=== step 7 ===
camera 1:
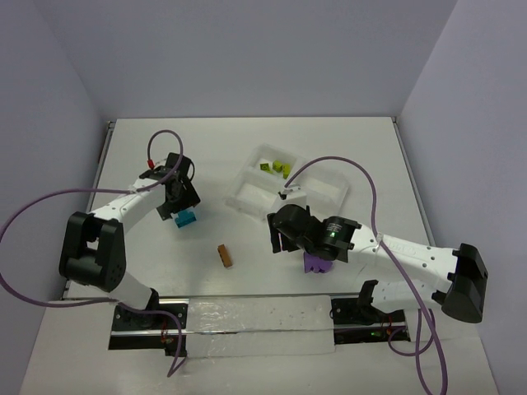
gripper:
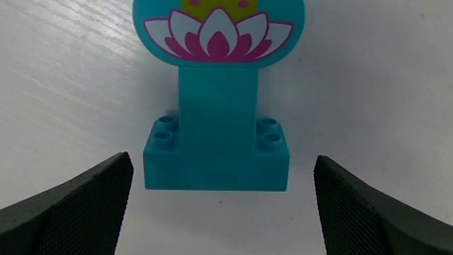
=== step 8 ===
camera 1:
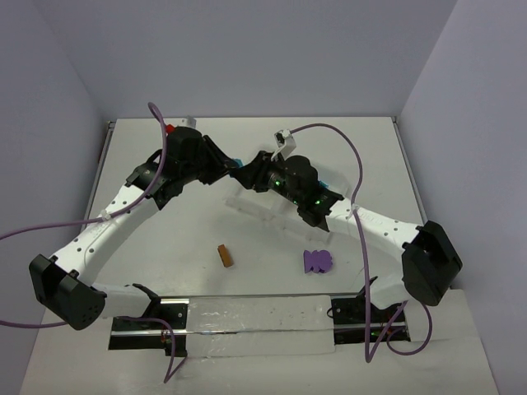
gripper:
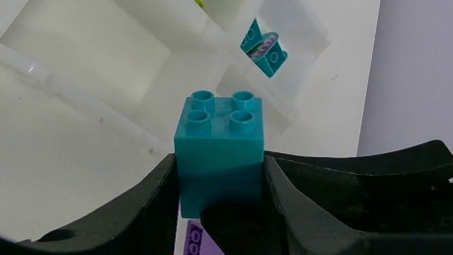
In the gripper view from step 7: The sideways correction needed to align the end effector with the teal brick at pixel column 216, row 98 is 2 mm to the left.
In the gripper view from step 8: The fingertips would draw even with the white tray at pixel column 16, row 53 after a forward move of 117 mm.
